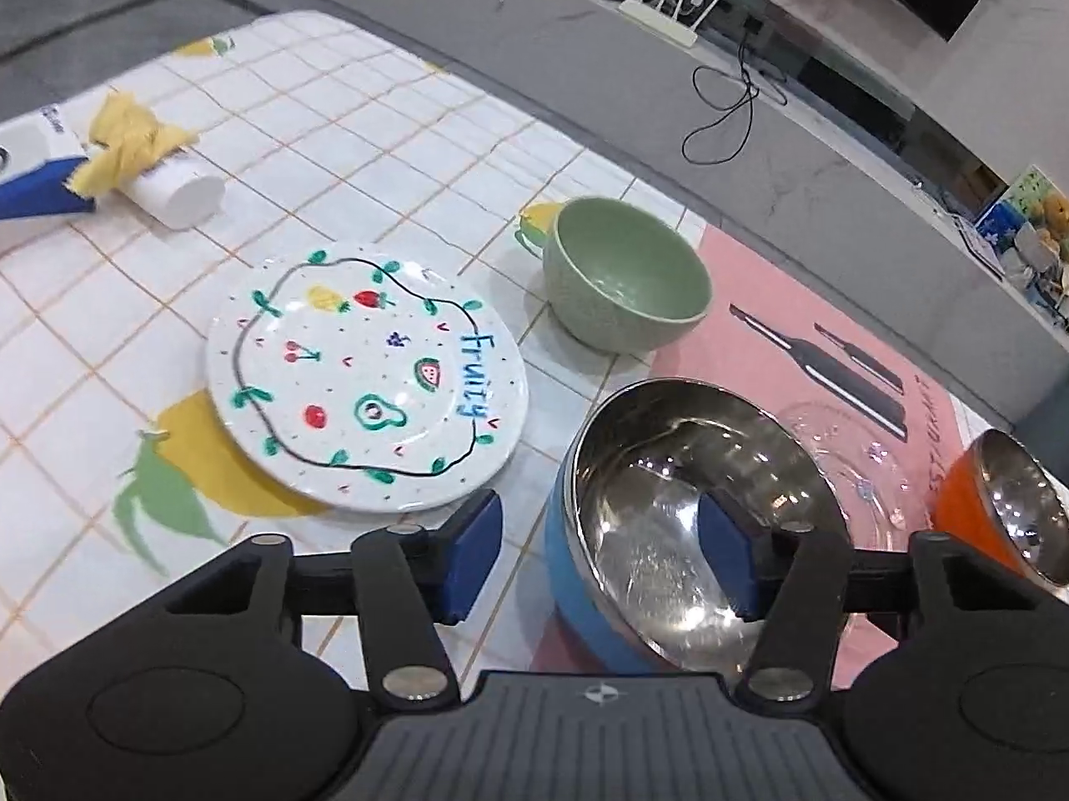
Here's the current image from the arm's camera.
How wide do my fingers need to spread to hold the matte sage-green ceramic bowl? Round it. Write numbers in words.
nine centimetres
